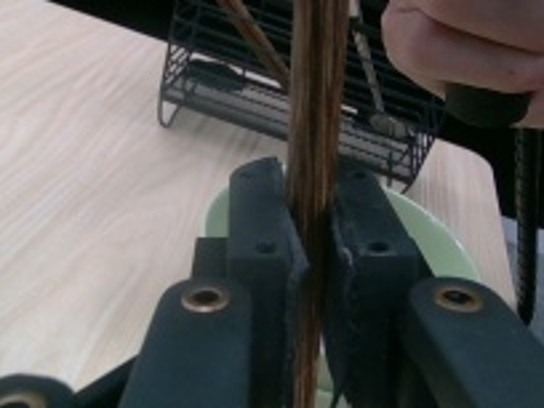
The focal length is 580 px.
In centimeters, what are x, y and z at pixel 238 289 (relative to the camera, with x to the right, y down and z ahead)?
(-0.4, 1.1, 7.3)

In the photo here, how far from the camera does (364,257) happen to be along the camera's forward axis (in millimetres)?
78

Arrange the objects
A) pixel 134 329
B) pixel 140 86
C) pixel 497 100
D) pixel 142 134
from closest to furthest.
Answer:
pixel 497 100
pixel 134 329
pixel 142 134
pixel 140 86

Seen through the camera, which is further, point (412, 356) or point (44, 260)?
point (44, 260)

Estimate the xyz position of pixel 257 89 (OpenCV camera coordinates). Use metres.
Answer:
(-0.014, -0.103, 0.512)

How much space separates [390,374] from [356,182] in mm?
33

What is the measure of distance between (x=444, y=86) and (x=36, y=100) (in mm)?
356

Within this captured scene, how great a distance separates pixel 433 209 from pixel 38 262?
12.11 inches

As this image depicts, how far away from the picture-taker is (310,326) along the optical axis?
9.1 centimetres

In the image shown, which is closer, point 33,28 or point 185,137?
point 185,137

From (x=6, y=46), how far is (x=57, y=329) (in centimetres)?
32.2

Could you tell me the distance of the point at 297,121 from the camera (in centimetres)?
8.6

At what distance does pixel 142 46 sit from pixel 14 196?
278mm

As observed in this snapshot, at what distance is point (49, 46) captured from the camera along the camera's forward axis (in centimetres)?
51.6

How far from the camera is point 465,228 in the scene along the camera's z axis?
18.40 inches

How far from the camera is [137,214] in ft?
1.191

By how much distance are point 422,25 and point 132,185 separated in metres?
0.271

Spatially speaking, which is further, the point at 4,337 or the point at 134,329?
the point at 134,329

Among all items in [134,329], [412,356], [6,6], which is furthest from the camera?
[6,6]

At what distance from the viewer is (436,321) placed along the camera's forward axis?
0.226ft

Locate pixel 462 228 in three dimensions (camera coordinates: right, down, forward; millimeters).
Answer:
(150, 18, 467)

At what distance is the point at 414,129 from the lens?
49.2cm

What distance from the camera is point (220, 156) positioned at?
0.447 meters
